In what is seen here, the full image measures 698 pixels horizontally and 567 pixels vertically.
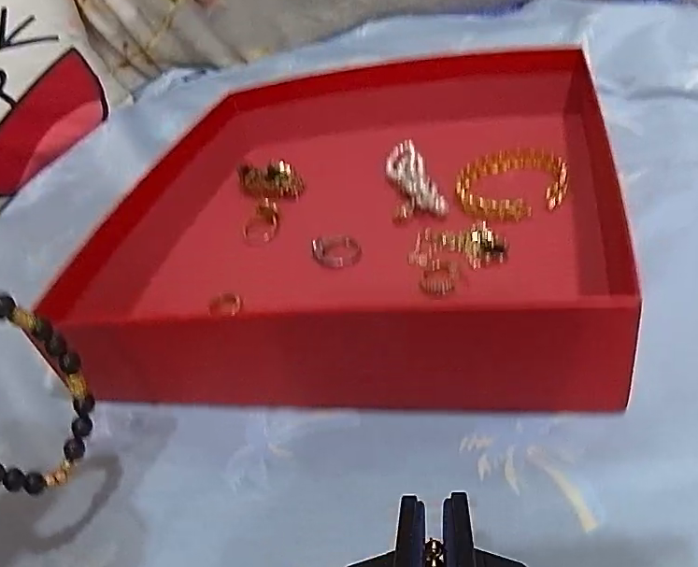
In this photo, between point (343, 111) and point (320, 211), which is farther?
point (343, 111)

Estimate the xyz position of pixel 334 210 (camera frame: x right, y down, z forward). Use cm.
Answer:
(-0.9, -4.0, 31.8)

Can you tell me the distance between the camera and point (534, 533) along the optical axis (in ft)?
0.490

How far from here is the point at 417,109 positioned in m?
0.369

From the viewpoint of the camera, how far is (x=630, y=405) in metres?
0.173

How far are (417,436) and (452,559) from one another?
98 mm

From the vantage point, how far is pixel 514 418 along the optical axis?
183 millimetres

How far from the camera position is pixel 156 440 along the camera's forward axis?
0.220 metres

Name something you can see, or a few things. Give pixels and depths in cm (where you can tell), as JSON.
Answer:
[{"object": "dark bead bracelet", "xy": [11, 390]}, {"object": "red tray", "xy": [359, 361], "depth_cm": 18.5}]

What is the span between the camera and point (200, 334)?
0.196 m

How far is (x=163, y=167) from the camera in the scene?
0.327 metres

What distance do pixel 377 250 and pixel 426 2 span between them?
347 millimetres

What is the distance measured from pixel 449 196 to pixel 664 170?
117 mm

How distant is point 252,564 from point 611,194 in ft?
0.618

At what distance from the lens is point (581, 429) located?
172 millimetres

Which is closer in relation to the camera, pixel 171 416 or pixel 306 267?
pixel 171 416

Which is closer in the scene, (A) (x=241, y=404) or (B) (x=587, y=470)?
(B) (x=587, y=470)

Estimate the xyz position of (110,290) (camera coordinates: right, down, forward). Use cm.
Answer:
(-12.3, 0.0, 28.1)
